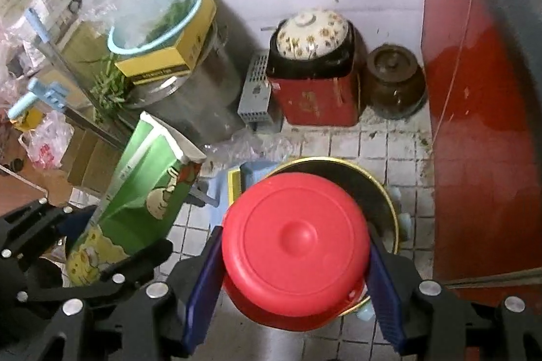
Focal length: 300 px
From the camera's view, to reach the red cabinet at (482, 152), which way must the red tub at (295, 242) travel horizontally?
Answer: right
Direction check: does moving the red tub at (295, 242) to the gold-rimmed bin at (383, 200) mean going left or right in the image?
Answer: right
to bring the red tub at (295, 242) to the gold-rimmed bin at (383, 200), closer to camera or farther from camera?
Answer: farther
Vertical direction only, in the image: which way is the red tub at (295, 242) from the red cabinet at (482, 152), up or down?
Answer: down
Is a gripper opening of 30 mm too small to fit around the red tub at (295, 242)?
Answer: yes
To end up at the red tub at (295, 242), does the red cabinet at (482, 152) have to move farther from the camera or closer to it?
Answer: closer
